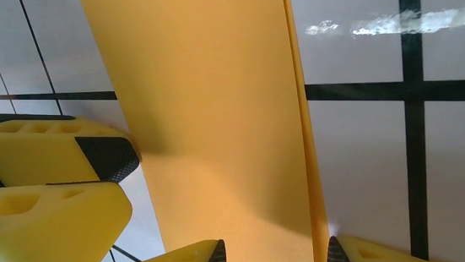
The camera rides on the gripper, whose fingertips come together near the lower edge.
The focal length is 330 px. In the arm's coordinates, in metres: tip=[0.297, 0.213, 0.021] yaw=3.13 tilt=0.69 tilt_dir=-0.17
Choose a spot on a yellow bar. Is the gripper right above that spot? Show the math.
Yellow bar: pixel (182, 2)
Spot straight below the gripper: (299, 235)
Error right in the image: about -0.041 m
Error up in the image: about 0.067 m
Image right, in the arm's axes = (cos(yaw), sin(yaw)) = (cos(3.13), sin(3.13)) = (-1.000, 0.012)
Image up, in the arm's axes = (-sin(yaw), cos(yaw)) = (-0.012, -1.000)
Move = error right * image right + error up * image up = -0.041 * (-1.000, 0.012) + 0.067 * (-0.012, -1.000) = (0.040, -0.067) m
New position = tip + move = (0.297, 0.213) + (0.040, -0.067) = (0.337, 0.146) m
Distance to move = sqrt(0.040^2 + (-0.067)^2) = 0.078 m
Lined up (within 0.02 m)? 0.078 >= 0.02, so no
